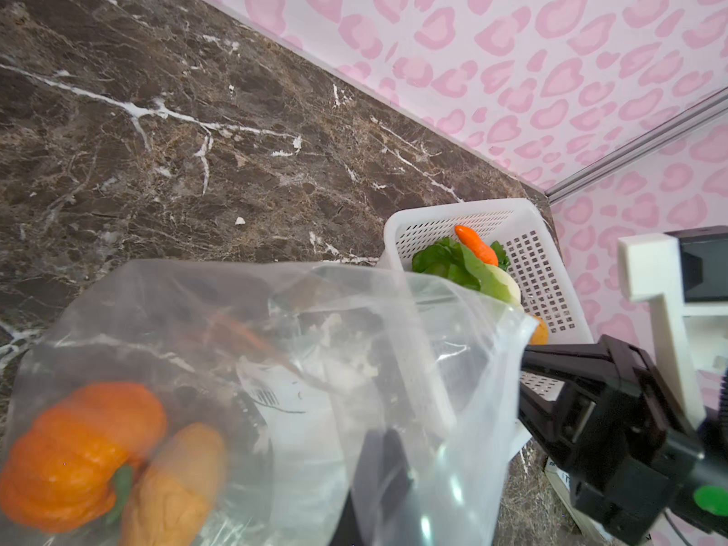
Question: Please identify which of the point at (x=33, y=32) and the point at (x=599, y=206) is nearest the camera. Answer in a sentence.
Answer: It looks like the point at (x=33, y=32) is nearer.

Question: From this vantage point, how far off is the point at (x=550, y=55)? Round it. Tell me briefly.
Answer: Around 51 cm.

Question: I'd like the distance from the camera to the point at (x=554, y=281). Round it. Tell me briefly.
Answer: Roughly 50 cm from the viewpoint.

